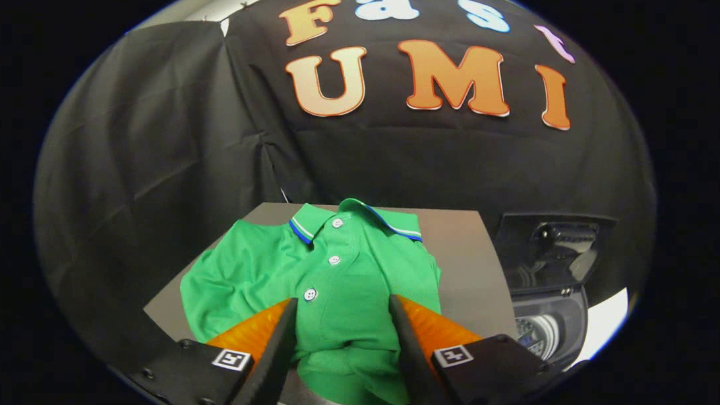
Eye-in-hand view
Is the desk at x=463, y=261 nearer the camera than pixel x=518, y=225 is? Yes.
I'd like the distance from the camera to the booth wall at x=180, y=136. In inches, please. About 21.9 inches.
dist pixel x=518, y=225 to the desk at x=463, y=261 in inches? About 31.7 inches.
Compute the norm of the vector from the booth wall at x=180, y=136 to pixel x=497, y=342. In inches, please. About 37.0 inches.
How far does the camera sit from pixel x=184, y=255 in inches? About 24.0 inches.
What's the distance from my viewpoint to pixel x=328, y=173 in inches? About 38.0 inches.
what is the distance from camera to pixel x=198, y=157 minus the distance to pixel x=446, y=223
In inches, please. About 13.4 inches.
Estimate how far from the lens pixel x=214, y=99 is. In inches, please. About 25.6 inches.
